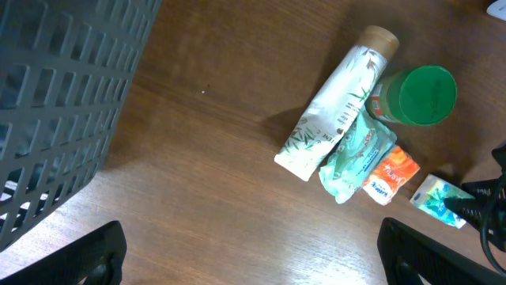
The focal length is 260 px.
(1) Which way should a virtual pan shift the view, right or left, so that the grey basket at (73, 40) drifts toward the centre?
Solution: Left
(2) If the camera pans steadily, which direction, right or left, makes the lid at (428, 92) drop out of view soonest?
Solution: Left
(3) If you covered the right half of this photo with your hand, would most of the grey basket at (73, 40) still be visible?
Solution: Yes
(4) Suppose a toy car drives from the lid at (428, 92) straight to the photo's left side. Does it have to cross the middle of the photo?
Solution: Yes
